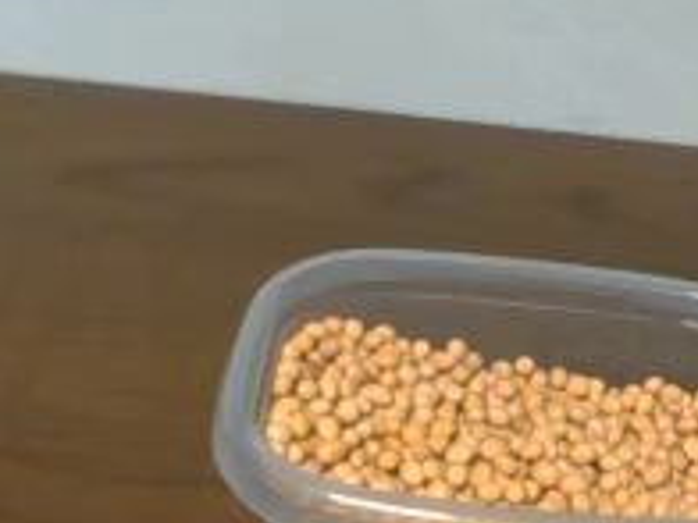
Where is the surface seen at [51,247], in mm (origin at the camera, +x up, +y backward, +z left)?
(5, -476, 115)

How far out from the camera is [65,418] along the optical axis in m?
0.383

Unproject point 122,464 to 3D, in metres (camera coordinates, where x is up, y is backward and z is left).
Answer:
(-0.062, -0.364, 0.068)

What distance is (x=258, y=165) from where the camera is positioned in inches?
21.74

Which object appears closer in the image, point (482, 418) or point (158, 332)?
point (482, 418)

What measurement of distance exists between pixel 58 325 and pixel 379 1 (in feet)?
0.828

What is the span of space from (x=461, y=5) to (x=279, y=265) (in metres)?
0.192

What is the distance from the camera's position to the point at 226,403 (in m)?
0.279

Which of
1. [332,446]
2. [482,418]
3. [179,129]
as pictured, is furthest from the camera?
[179,129]

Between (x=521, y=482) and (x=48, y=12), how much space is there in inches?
16.54

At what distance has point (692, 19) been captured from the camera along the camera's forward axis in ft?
1.896

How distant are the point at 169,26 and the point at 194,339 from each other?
235 millimetres

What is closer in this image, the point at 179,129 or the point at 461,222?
the point at 461,222

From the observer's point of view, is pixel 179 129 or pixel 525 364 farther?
pixel 179 129

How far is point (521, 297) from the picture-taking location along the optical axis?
33.6cm

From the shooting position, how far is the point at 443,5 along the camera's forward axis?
1.926 ft

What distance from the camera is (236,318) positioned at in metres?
0.439

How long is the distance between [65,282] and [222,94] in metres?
0.198

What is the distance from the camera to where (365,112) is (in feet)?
2.021

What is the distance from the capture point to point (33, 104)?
0.595 meters

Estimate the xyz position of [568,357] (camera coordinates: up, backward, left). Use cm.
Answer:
(-2.9, -33.8, -6.6)

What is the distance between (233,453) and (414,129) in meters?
0.355

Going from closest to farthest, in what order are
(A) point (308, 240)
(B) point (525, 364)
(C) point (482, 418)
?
(C) point (482, 418)
(B) point (525, 364)
(A) point (308, 240)
